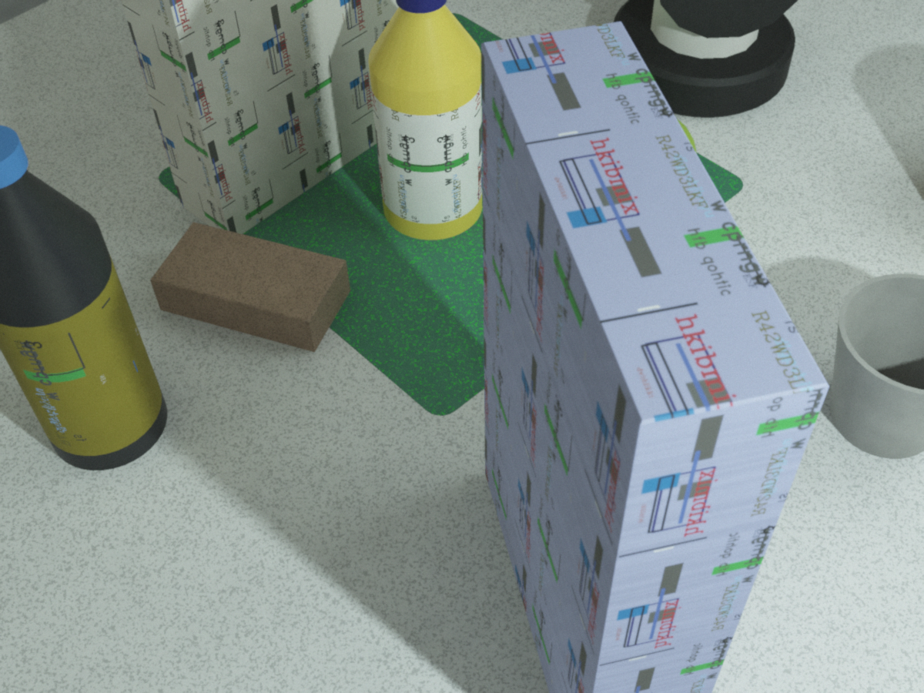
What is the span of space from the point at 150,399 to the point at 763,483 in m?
0.393

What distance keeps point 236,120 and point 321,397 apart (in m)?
0.184

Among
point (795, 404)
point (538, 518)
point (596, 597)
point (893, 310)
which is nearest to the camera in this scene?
point (795, 404)

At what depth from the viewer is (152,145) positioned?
809mm

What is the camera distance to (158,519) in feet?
1.976

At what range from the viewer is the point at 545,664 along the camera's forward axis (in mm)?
528

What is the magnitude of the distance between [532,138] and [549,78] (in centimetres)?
3.4

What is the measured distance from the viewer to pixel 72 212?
1.724 ft

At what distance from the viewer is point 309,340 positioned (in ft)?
2.192

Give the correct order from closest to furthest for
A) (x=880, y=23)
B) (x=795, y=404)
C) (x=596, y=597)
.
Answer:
(x=795, y=404), (x=596, y=597), (x=880, y=23)

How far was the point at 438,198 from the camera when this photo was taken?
0.710 metres

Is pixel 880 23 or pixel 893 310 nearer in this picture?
pixel 893 310

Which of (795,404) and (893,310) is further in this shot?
(893,310)

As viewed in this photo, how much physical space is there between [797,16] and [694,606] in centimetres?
65.8

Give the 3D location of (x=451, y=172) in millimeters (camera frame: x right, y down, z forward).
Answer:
(-7, -111, 697)

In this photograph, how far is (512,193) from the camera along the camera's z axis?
1.297 feet

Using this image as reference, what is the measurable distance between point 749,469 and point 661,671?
0.137m

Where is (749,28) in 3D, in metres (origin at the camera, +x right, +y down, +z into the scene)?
(0.201, -0.223, 0.766)

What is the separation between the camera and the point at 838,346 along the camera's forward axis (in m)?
0.590

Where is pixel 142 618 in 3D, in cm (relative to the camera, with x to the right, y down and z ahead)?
(-16.5, 14.0, 56.4)

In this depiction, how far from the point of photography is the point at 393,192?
71.8cm

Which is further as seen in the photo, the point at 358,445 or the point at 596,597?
the point at 358,445

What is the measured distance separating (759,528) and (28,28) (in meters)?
0.791
